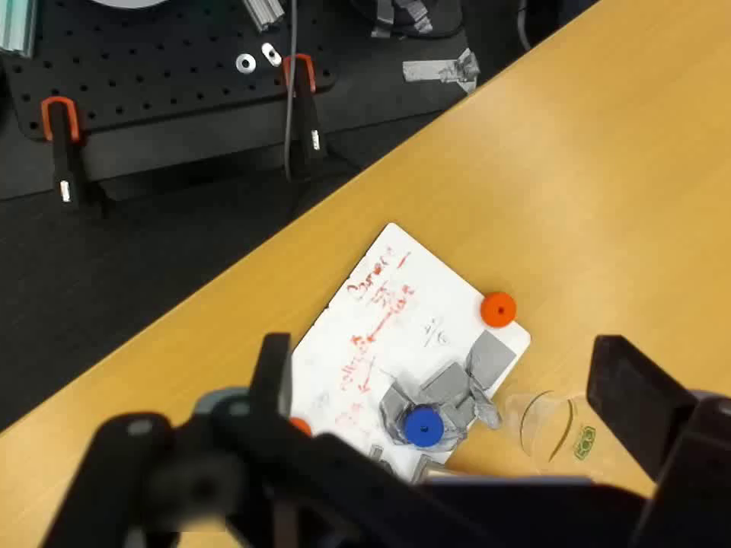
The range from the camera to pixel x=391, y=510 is 3.2 in.
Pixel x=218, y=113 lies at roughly 21.4 in from the camera.
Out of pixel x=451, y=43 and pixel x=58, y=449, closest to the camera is pixel x=58, y=449.
